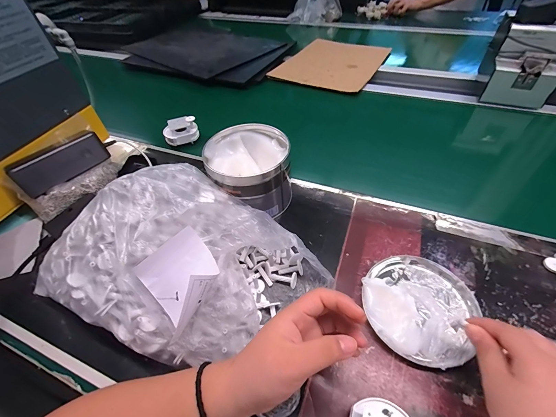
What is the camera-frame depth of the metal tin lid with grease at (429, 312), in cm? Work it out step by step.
Opposite edges: (364, 312), (481, 312)
Physical size parallel to the image plane ≈ 13.8 cm
Size in pixels = 481 - 364 = 117 px
Focal length ≈ 270 px
Distance = focal length × physical size / size in pixels = 270 × 13.8 / 117 = 31.8 cm
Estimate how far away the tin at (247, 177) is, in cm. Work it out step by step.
Opposite edges: (273, 126), (273, 218)
Physical size parallel to the image plane ≈ 14.6 cm
Size in pixels = 218 - 126 = 92 px
Distance = focal length × physical size / size in pixels = 270 × 14.6 / 92 = 42.8 cm
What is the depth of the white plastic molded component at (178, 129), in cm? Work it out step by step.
Opposite edges: (163, 135), (197, 127)
Physical size parallel to the image plane ≈ 7.7 cm
Size in pixels = √((197 - 163)² + (135 - 127)²) = 35 px
Distance = focal length × physical size / size in pixels = 270 × 7.7 / 35 = 59.4 cm
